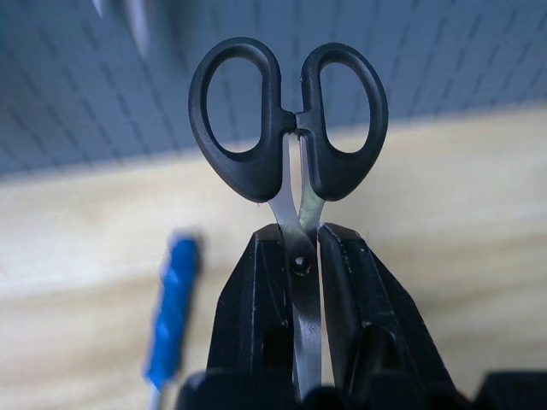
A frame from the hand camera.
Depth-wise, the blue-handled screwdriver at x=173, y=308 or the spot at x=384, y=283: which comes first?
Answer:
Closer: the spot at x=384, y=283
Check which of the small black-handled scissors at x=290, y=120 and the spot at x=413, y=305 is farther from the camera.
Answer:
The small black-handled scissors at x=290, y=120 is the more distant one.
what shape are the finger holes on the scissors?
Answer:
they're long ovals.
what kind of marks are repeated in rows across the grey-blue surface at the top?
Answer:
dashes
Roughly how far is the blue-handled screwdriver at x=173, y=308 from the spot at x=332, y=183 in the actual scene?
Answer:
Just about 14.9 centimeters.
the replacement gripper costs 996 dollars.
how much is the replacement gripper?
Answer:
996 dollars
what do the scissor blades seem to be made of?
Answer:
shiny metal
